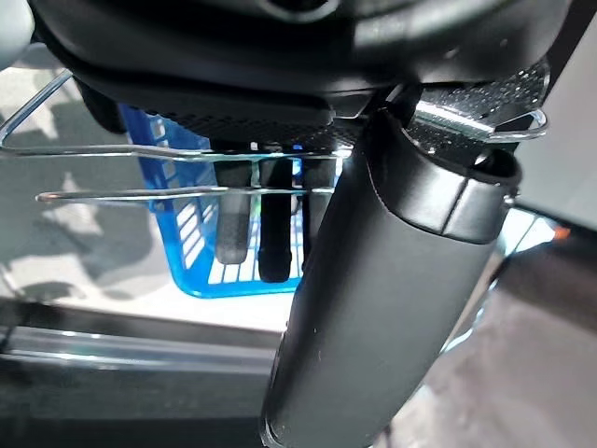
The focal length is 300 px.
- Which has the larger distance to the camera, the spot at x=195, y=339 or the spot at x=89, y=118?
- the spot at x=195, y=339
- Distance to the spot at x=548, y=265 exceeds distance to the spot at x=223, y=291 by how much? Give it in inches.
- 14.2 inches
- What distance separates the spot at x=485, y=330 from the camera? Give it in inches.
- 33.5 inches
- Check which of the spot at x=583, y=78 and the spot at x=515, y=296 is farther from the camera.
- the spot at x=515, y=296
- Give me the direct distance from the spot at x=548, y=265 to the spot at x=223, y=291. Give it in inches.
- 30.7 inches
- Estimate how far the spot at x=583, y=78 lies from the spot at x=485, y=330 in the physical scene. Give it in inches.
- 25.2 inches
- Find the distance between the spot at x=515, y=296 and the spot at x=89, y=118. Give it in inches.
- 41.0 inches
